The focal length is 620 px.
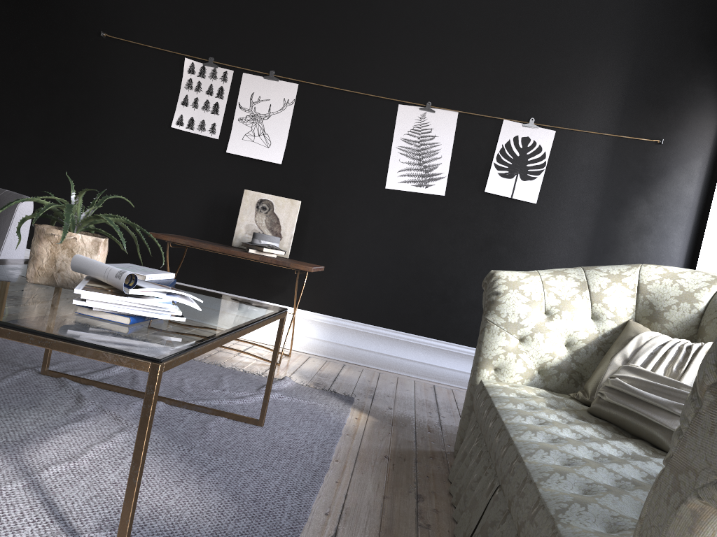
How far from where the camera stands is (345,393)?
3868 mm

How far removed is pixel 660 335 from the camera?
2638 millimetres

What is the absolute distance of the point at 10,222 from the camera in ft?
11.2

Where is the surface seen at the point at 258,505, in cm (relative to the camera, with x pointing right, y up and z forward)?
(-33, -74, 204)

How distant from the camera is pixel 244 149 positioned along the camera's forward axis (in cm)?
492

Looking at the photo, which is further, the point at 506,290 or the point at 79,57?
the point at 79,57

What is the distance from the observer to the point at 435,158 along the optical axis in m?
4.82

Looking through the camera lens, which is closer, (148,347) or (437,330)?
(148,347)

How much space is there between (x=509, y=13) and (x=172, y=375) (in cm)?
361

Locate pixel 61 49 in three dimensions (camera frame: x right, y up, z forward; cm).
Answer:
(-241, 188, 504)

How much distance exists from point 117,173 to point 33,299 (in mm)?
3536

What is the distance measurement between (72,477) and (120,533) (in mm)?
648

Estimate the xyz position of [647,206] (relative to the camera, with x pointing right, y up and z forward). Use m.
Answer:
(2.19, 0.56, 4.70)

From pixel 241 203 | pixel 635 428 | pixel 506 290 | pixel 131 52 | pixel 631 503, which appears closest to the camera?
pixel 631 503

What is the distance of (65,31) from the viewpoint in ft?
16.5

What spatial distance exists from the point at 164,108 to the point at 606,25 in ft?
11.4

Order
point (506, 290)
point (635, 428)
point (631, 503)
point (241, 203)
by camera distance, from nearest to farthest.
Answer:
point (631, 503)
point (635, 428)
point (506, 290)
point (241, 203)

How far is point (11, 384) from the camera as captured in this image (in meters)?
2.71

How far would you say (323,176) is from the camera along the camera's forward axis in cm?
490

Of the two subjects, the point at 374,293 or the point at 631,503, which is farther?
the point at 374,293

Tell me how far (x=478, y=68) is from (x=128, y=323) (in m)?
3.86

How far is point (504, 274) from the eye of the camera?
3.11 m

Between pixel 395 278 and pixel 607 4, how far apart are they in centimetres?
261
